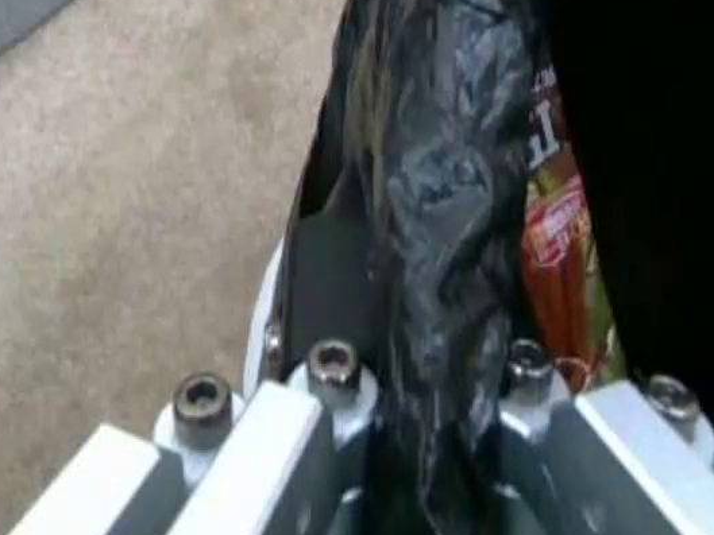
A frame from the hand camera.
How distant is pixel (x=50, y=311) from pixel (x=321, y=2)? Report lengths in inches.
Approximately 12.7 inches
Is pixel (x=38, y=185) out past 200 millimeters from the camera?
Yes
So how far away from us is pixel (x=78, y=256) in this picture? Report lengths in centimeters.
Approximately 47.4 centimeters
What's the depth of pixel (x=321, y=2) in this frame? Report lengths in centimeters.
Approximately 61.7 centimeters
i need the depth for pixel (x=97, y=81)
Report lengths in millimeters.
Approximately 538 millimeters
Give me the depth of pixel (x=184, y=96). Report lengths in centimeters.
Approximately 54.7 centimeters
